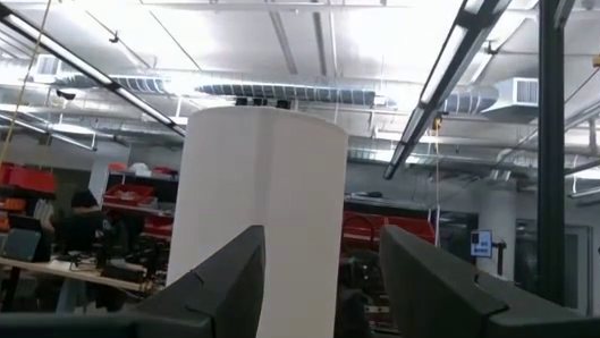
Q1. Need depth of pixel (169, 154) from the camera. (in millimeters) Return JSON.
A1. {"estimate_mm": 5088}

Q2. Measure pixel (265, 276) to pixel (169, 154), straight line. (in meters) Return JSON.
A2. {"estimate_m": 5.144}

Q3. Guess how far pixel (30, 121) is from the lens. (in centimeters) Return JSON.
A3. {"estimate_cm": 475.0}

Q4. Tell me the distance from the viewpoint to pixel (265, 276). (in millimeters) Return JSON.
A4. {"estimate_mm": 277}

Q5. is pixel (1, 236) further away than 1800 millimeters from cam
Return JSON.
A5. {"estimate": true}

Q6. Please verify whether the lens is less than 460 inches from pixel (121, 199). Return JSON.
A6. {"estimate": true}

